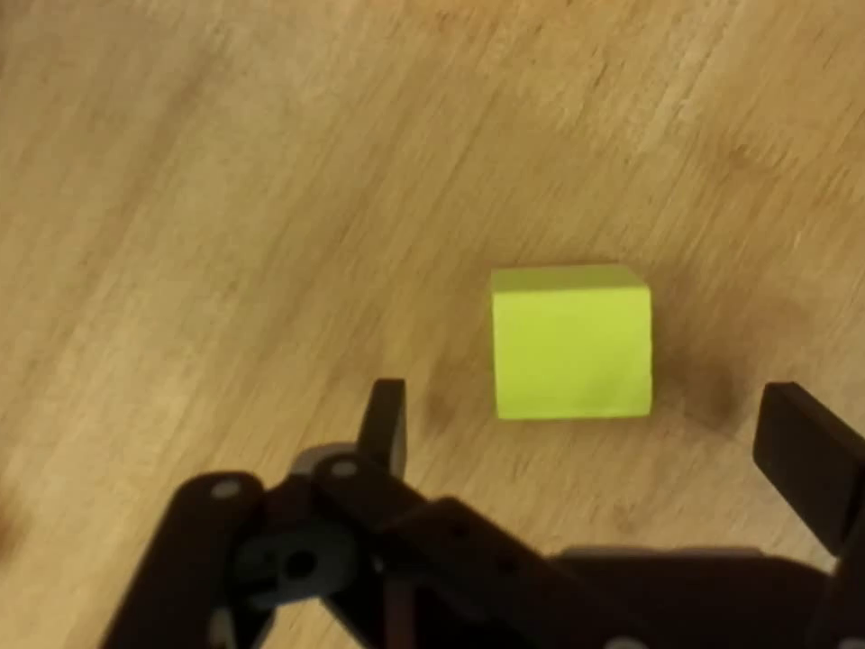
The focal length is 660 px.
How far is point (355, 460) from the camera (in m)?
0.117
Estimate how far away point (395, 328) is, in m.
0.173
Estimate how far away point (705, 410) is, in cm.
17.1
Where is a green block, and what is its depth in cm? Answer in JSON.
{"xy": [569, 309], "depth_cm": 14.0}
